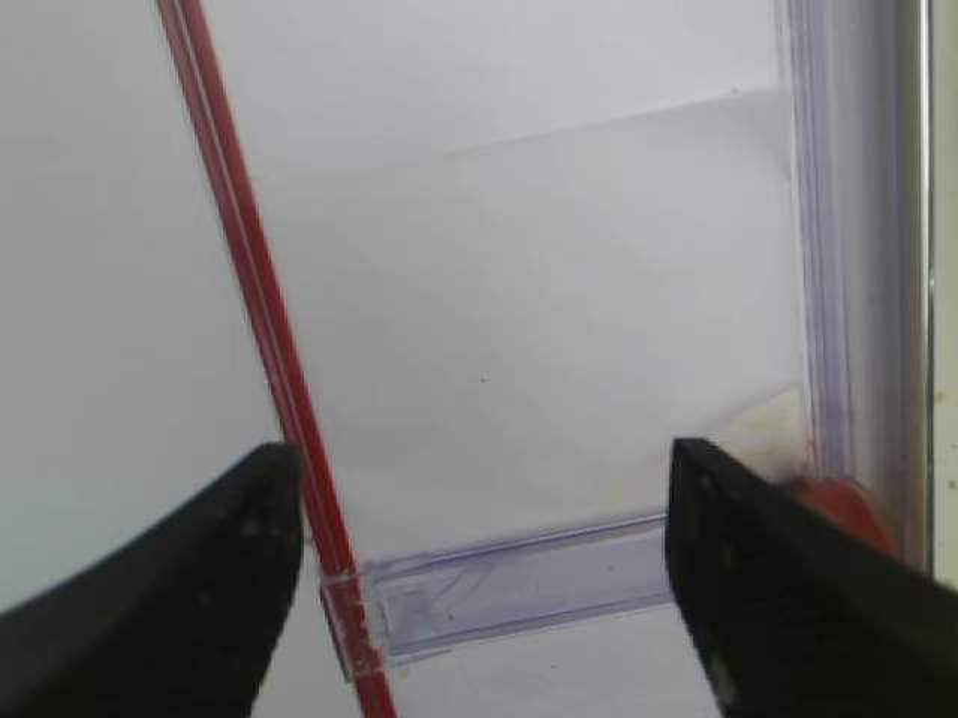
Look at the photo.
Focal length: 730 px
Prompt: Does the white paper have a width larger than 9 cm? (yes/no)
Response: Yes.

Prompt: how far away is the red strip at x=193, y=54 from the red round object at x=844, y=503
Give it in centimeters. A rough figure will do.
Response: Roughly 22 cm.

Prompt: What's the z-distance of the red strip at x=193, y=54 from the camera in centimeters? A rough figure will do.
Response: Roughly 19 cm.

